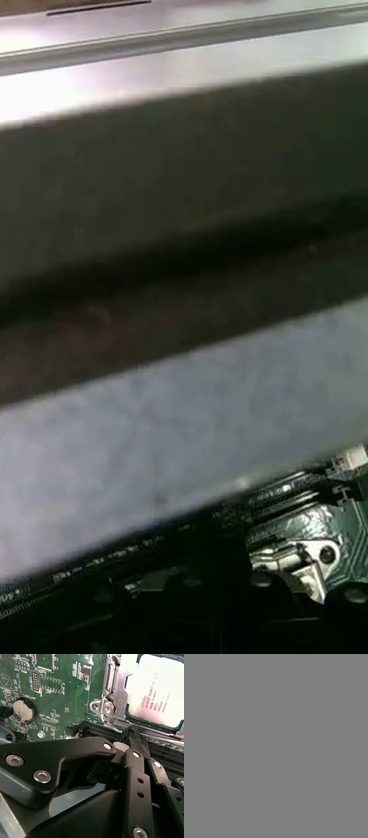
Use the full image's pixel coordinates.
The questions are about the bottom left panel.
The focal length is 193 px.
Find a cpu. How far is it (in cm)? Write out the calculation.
Position in the image: (164, 689)
Opposite edges: (154, 722), (171, 660)
Size in pixels = sqrt((171 - 154)^2 + (722 - 660)^2) = 64 px
Real size ≈ 4.3 cm
Distance from the camera = focal length * real size / size in pixels = 193 * 4.3 / 64 = 13.0 cm
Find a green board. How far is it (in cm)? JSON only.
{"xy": [59, 681], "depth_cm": 15.5}
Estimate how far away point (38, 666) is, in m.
0.15
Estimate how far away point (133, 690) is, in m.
0.13
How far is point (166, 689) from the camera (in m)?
0.13
